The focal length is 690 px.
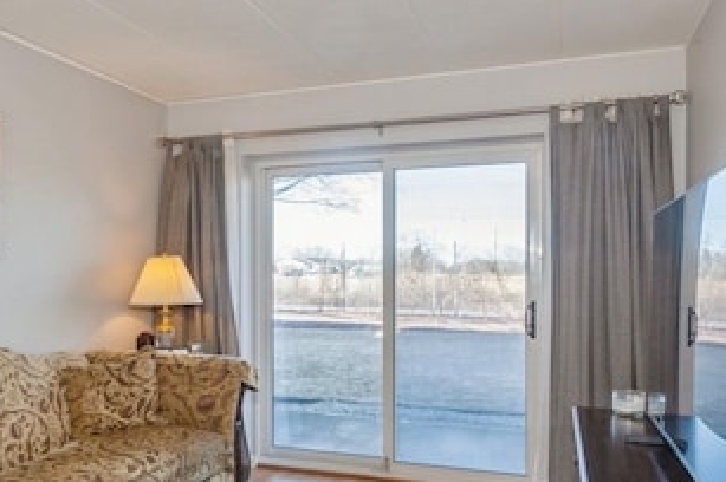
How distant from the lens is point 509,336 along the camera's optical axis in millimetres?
4140

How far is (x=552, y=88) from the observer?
3.97 m

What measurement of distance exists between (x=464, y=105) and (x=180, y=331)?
7.36 feet

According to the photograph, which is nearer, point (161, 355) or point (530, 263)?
point (161, 355)

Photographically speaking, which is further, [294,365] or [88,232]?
[294,365]

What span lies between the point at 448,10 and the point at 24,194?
2212mm

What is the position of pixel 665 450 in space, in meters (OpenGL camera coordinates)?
(0.91, -0.65, -2.22)

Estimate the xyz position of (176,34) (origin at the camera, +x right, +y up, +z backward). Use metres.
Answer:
(-0.92, 1.00, -3.31)

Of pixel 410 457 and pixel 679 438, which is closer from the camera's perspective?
pixel 679 438

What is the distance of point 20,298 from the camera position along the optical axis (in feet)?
10.6

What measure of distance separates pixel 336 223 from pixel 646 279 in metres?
1.83

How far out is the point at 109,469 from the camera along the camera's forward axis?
8.20 ft

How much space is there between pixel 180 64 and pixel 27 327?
165cm

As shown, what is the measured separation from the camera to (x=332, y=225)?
4.52 m

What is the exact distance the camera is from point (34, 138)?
11.1ft

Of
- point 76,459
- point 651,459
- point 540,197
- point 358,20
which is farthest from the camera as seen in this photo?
point 540,197

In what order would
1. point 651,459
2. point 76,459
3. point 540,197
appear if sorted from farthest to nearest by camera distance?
point 540,197 > point 76,459 > point 651,459

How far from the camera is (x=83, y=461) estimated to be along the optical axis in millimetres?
2581

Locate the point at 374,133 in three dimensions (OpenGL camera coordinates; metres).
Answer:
(0.05, 0.65, -4.25)

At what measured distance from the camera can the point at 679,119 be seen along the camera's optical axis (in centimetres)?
376

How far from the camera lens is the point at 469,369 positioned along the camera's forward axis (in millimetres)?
4213

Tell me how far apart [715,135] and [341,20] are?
1675 millimetres

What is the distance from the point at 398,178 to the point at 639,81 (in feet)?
4.56
